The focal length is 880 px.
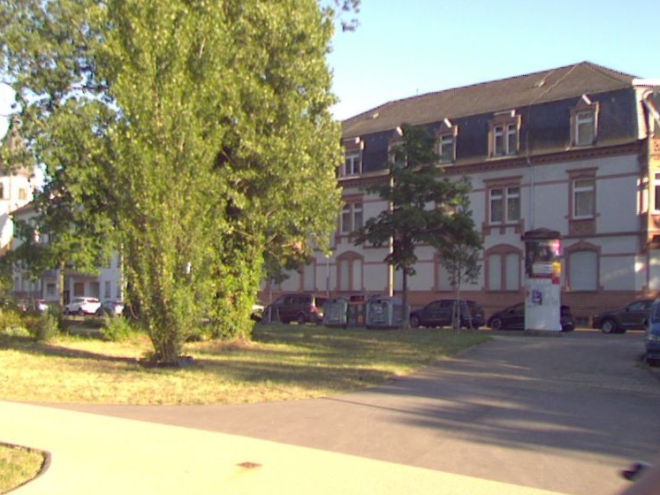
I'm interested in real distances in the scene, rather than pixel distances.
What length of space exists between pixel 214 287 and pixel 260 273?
697cm

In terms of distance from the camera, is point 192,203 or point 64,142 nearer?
point 192,203

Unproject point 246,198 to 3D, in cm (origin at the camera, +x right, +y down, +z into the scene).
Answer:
(-209, -118, 2186)

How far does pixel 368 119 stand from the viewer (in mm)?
63252

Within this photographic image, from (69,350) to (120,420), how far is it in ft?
32.5

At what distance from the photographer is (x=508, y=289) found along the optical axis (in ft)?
169

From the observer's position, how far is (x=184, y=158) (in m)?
15.5

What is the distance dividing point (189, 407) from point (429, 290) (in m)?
44.9

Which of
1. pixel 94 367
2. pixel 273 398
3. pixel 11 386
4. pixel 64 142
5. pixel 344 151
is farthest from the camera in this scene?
pixel 64 142

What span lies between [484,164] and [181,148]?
1506 inches

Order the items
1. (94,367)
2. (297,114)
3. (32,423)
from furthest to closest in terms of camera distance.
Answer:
(297,114) > (94,367) > (32,423)

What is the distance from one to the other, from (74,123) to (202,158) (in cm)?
2385

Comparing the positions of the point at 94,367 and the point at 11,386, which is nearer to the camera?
the point at 11,386

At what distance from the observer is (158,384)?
12892 millimetres

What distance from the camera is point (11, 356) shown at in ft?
58.9

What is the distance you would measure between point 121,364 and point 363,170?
44012 mm

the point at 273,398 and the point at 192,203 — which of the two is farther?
the point at 192,203

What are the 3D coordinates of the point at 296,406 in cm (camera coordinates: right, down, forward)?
(-42, 190, 1080)

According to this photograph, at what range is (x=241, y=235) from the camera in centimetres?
2199

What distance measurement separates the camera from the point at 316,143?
22.9m

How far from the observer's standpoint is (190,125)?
616 inches

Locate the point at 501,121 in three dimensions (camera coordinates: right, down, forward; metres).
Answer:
(9.74, -6.99, 52.21)

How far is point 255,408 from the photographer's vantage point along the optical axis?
10.8 meters
